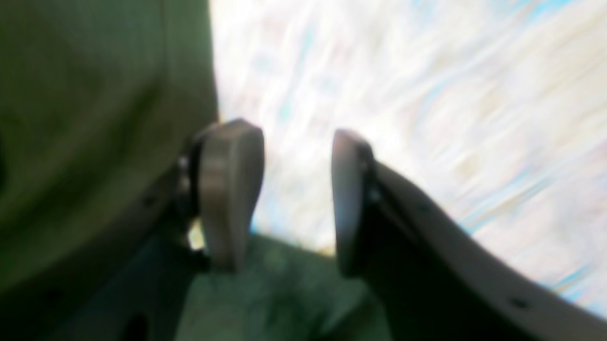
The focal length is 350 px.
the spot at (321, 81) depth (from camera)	214 millimetres
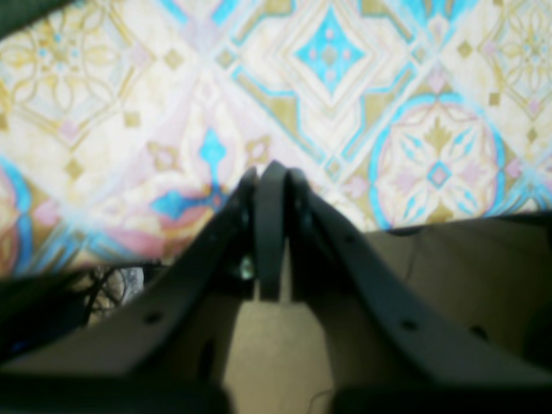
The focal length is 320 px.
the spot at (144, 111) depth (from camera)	144 millimetres
